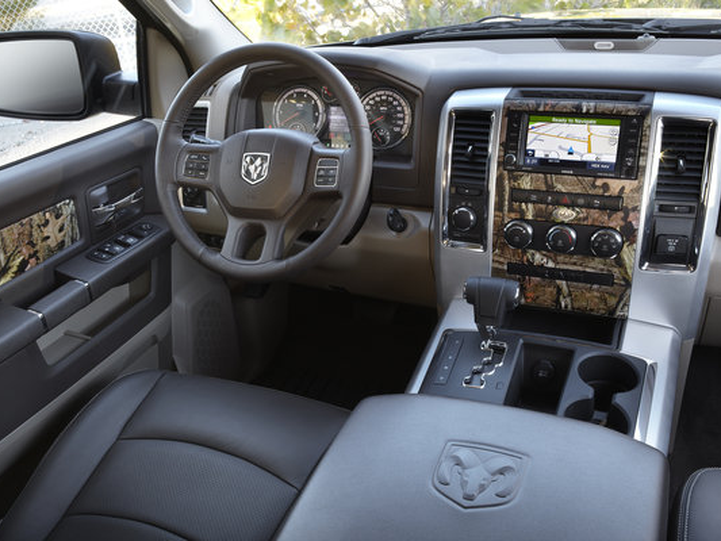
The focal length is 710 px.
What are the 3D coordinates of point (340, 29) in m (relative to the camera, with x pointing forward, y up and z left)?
(2.24, 0.77, 0.06)

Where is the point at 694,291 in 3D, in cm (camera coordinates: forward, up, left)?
(168, -5, -79)

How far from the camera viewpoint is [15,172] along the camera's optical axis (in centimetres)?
164

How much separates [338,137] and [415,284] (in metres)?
0.54

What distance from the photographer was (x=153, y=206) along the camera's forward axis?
83.7 inches

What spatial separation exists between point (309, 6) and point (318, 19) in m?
0.06

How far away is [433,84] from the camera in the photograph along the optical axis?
187cm

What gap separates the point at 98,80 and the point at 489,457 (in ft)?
5.32

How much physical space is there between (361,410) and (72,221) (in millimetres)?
1000

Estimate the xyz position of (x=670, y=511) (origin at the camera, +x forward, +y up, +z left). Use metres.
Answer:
(1.12, -0.38, -0.49)

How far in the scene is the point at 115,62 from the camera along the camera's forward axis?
212 centimetres

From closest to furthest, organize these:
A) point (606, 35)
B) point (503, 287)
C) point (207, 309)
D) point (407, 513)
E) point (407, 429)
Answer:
point (407, 513) → point (407, 429) → point (503, 287) → point (606, 35) → point (207, 309)

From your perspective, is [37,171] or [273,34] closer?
[37,171]

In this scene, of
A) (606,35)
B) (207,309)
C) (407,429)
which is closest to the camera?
(407,429)

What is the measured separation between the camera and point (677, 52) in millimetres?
1826

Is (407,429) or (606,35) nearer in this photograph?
(407,429)

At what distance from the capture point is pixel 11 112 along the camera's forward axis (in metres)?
1.95

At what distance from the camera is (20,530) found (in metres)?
1.23

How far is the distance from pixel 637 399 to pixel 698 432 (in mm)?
895

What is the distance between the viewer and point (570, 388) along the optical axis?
5.09ft

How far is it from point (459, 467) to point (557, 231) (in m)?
0.82

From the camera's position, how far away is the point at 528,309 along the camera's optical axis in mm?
1901

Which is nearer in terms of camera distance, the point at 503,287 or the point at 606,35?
the point at 503,287
